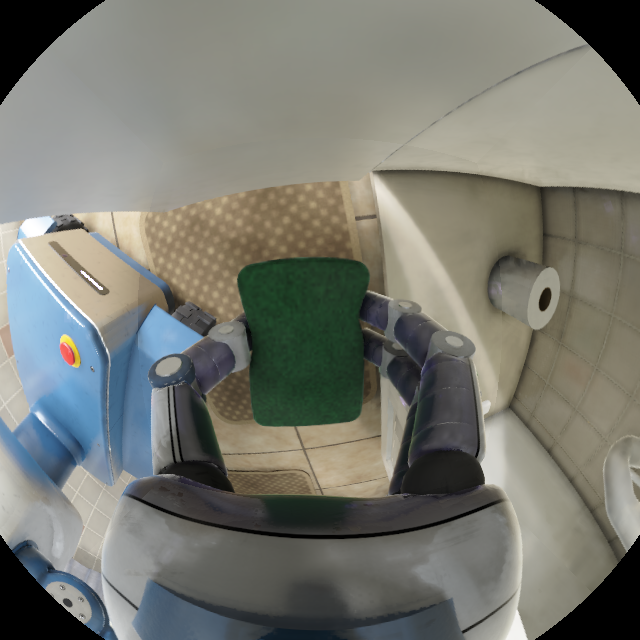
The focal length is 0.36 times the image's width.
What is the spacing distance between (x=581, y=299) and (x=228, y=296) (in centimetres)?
69.8

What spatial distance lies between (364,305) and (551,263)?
501 mm

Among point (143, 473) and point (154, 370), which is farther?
point (143, 473)

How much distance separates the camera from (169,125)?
6.5 cm

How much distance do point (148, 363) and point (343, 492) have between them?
87.9 centimetres

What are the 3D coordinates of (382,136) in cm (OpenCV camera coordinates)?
(4.2, -12.4, 11.9)

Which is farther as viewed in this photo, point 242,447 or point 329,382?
point 242,447

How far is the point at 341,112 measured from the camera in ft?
0.28

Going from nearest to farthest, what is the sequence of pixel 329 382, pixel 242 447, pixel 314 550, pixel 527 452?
pixel 314 550
pixel 329 382
pixel 527 452
pixel 242 447

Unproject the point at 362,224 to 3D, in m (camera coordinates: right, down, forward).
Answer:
(0.079, -0.177, 0.402)

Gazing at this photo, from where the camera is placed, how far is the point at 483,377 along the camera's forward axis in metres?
0.41

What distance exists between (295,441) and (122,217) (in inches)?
28.87

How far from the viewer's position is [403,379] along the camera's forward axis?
3.80 inches

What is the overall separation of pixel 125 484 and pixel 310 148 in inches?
52.59

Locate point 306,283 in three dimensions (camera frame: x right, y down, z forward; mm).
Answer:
(-6, -17, 105)

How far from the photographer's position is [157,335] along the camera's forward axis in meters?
0.27

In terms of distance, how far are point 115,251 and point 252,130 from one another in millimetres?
430

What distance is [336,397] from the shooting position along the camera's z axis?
125 mm

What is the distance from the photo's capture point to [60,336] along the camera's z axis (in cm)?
16.8

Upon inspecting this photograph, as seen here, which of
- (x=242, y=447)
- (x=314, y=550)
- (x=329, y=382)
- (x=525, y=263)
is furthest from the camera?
(x=242, y=447)

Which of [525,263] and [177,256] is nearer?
[525,263]

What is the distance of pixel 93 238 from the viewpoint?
0.28 meters

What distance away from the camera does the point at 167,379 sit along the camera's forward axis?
6.9 cm
